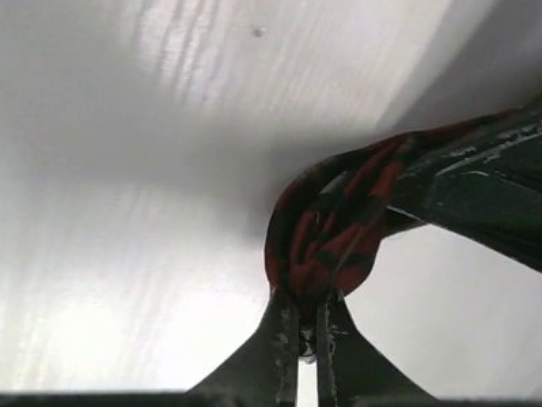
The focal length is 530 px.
Determine the distance from pixel [199, 259] to pixel [74, 300]. Measure in inches. -> ~1.5 inches
Determine the distance from pixel [290, 112] to pixel [34, 14]. Measure in inches. -> ~2.6 inches
Determine the distance from pixel [237, 3] to pixel [129, 72]. Measure in inches. -> ~1.1 inches
